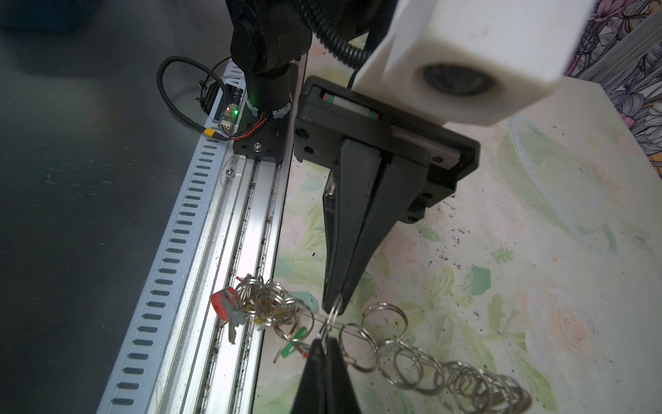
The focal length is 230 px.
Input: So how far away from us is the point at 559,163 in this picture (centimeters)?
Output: 42.2 cm.
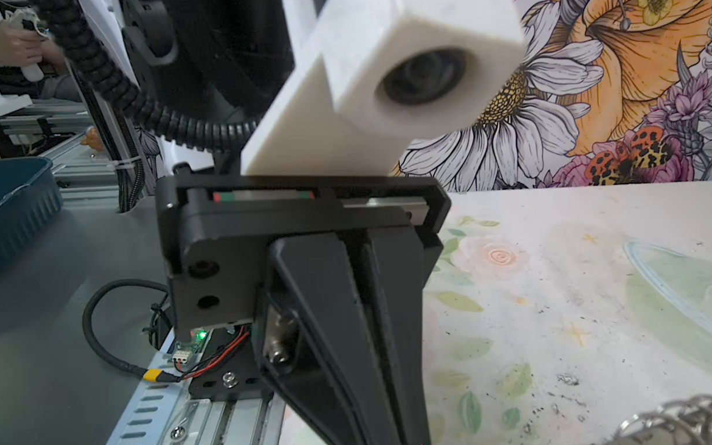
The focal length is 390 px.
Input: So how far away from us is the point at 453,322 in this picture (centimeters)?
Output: 38.1 cm.
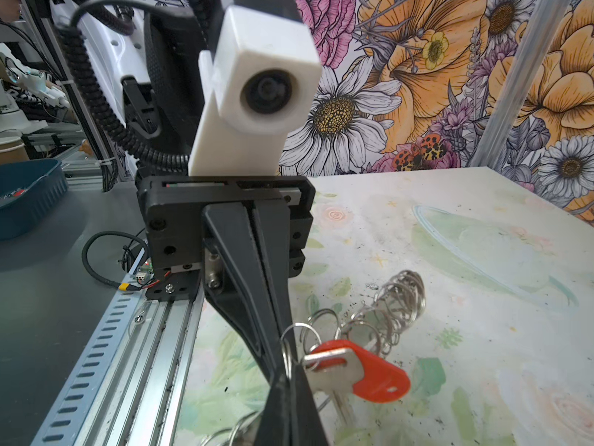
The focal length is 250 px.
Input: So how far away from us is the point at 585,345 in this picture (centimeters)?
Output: 29.8 cm.
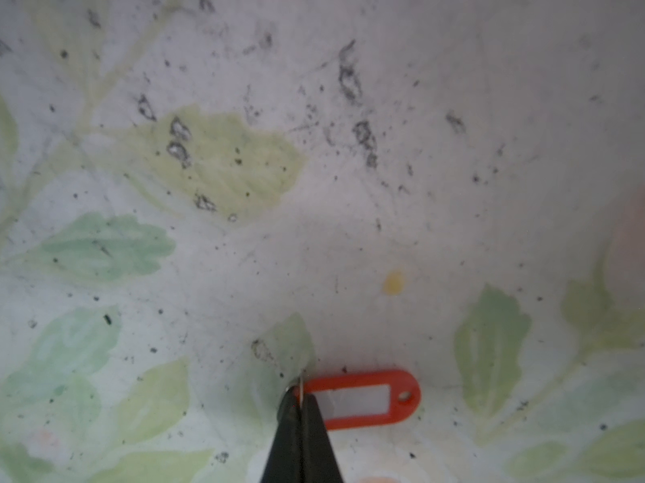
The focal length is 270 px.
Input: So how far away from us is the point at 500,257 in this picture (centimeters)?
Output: 9.6 cm.
